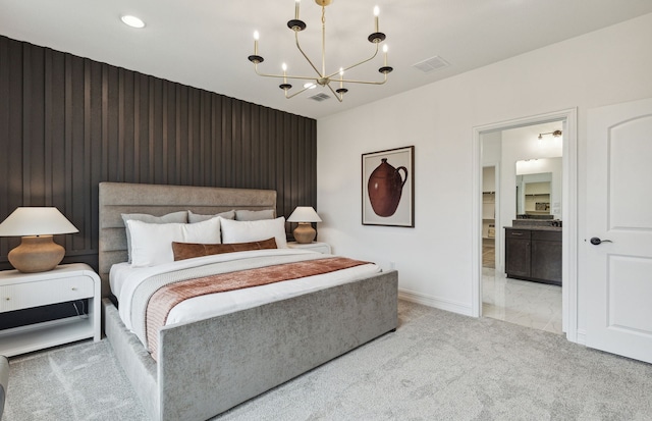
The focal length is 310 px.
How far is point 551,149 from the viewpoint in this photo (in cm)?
538

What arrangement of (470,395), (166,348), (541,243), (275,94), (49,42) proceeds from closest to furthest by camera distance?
(166,348)
(470,395)
(49,42)
(275,94)
(541,243)

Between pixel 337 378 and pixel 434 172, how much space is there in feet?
8.32

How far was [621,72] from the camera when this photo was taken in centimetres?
253

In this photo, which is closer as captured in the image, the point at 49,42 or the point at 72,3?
the point at 72,3

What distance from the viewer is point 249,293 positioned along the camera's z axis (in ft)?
6.73

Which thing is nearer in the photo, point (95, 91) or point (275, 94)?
point (95, 91)

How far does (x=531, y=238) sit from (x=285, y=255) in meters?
4.00

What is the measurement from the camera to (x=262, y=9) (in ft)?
7.75

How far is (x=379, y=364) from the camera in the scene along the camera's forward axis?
2.35 metres

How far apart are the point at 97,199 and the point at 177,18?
1.92 metres

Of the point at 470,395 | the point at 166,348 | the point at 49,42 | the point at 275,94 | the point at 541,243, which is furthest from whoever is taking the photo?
the point at 541,243

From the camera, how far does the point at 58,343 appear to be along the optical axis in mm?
2574

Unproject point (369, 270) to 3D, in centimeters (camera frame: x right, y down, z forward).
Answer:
(39, 54, 284)

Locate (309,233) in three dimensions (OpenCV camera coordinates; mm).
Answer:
(-244, 341, 4566)

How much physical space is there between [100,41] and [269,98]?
6.19 feet

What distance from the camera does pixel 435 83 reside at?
3.66m

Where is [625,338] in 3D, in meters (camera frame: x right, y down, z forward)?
(2.34, 1.00, 2.45)

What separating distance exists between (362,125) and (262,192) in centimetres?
171

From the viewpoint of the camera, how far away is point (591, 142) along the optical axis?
2619 mm

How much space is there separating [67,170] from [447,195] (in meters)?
3.90

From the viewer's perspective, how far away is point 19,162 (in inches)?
109

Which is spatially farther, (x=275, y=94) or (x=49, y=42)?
(x=275, y=94)
